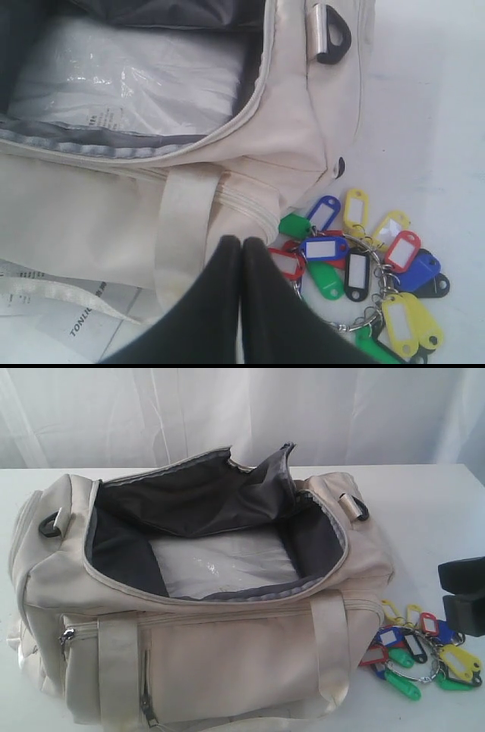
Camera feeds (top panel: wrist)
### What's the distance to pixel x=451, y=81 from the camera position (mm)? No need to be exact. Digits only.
451

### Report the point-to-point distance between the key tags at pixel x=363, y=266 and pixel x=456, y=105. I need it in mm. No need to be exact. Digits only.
229

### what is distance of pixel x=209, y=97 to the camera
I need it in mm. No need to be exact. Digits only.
368

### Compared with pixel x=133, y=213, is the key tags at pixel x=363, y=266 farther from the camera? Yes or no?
Yes.

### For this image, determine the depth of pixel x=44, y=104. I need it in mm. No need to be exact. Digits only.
367

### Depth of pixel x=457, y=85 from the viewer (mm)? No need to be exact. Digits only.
448

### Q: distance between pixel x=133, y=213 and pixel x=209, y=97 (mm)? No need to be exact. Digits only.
138

